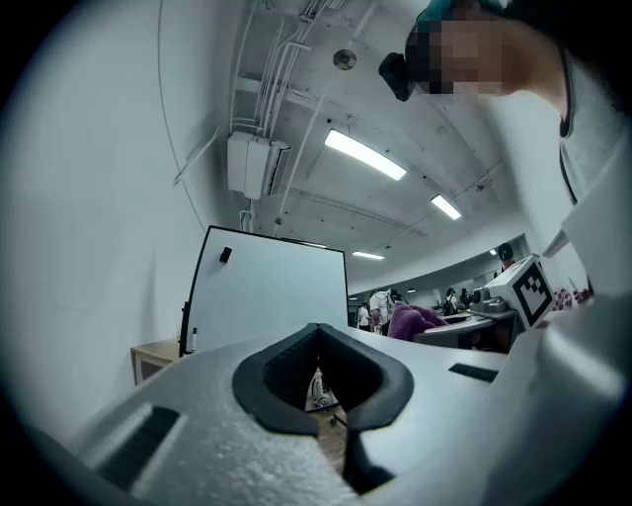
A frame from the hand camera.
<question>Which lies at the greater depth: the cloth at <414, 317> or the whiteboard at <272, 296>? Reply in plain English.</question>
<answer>The whiteboard is more distant.</answer>
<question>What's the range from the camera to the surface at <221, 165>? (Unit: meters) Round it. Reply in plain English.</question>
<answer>1.9 m from the camera.</answer>
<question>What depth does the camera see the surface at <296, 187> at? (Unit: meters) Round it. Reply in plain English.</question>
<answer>2.8 m from the camera.</answer>
